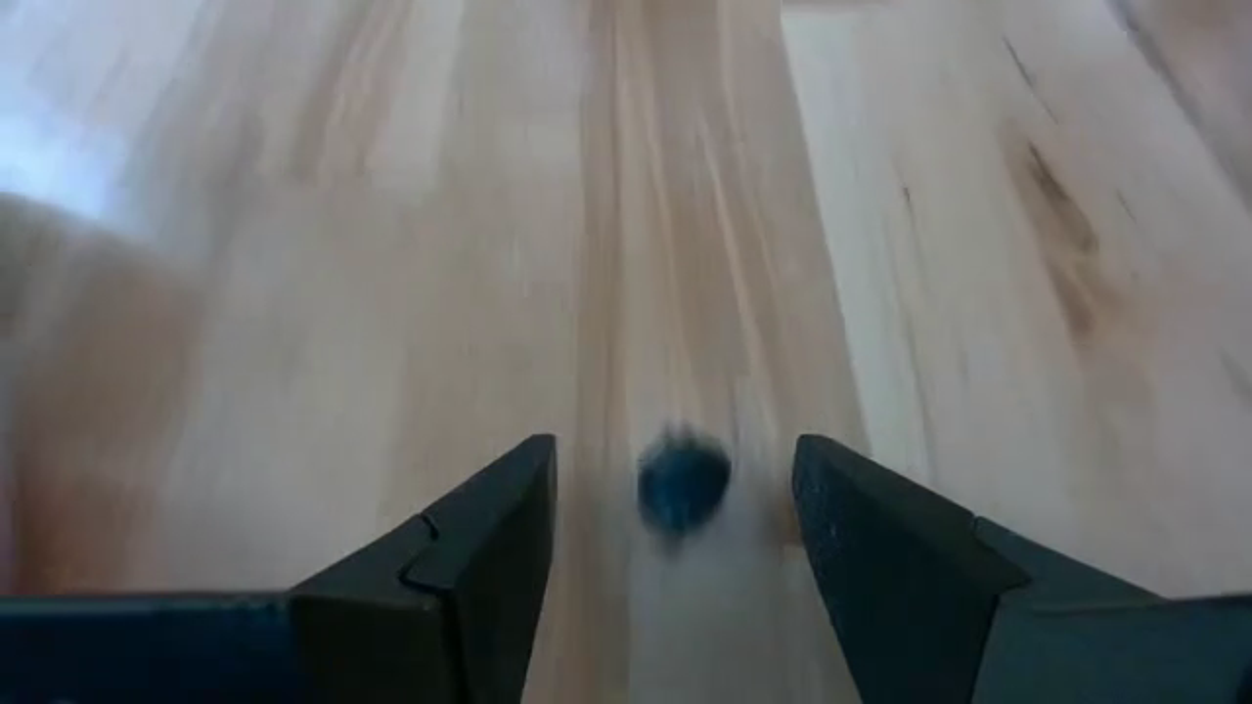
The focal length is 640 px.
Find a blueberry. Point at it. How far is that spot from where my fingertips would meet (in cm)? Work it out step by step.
Where the fingertips would meet: pixel (689, 468), depth: about 11.0 cm
Blueberry: pixel (685, 466), depth: about 10.2 cm
Forward = object depth - fingertip depth = 10.2 - 11.0 = -0.8 cm
Right of the fingertips: about -0.1 cm
Down from the fingertips: about -0.2 cm
Straight-line distance = sqrt(forward^2 + right^2 + down^2) = sqrt((-0.8)^2 + (-0.1)^2 + (-0.2)^2) = 0.8 cm
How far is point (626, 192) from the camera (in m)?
0.143
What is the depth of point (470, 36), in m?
0.171
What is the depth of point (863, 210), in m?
0.138
